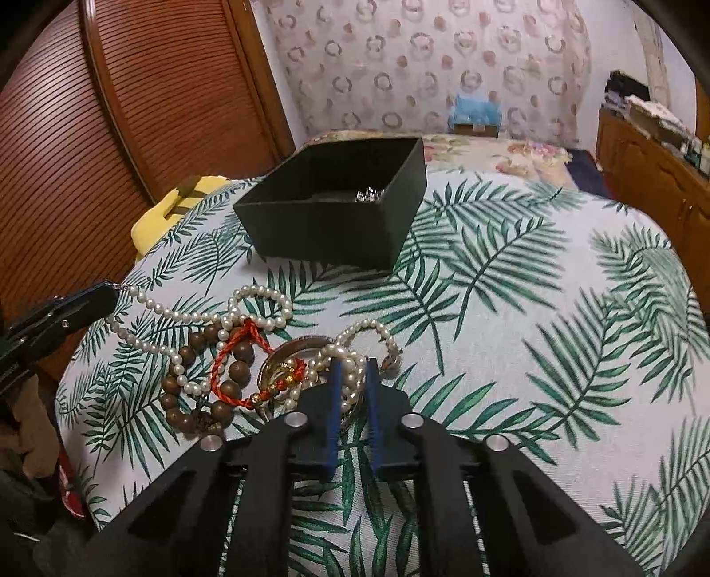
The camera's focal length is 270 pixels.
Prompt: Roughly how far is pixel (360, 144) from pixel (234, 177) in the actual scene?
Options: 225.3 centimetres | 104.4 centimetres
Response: 104.4 centimetres

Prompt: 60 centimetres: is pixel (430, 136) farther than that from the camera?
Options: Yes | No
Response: Yes

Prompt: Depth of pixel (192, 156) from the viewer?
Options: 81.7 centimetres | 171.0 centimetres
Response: 81.7 centimetres

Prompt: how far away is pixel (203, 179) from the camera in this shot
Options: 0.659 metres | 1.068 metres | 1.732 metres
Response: 0.659 metres

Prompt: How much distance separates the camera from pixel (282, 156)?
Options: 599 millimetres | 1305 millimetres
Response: 1305 millimetres

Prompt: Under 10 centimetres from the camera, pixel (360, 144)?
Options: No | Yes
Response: No

